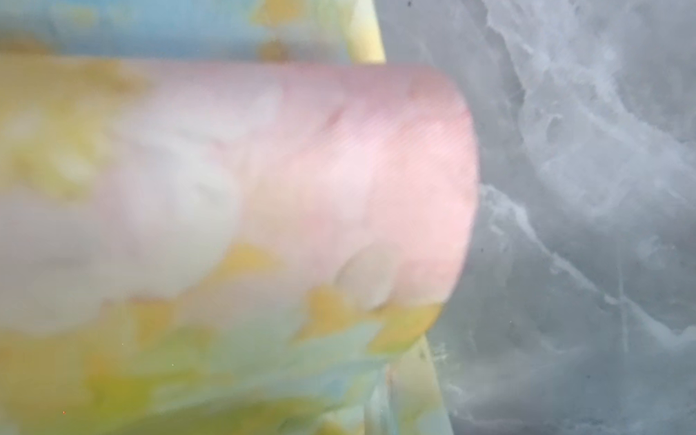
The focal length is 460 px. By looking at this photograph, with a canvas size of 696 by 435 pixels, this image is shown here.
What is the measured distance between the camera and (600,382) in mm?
131

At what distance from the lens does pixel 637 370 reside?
0.135 m

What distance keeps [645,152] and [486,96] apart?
54 mm

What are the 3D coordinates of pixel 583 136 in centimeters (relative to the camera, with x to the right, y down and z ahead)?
(6.3, -2.0, 12.6)

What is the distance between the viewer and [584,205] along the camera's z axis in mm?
127

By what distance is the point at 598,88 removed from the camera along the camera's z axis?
0.127 m

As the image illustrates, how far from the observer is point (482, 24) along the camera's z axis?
0.116m

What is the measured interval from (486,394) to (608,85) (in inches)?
3.33

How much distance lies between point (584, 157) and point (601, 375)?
5.9cm

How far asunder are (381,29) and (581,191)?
0.221ft

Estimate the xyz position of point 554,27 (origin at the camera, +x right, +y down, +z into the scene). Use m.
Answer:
(0.053, -0.045, 0.122)

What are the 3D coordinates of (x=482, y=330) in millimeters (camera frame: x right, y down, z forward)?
(35, 28, 119)

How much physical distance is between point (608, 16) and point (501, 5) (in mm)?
33

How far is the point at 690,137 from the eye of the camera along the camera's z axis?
13.7 centimetres

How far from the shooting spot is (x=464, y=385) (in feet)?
0.388

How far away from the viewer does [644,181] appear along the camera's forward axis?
0.436 ft

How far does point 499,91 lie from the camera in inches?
4.65
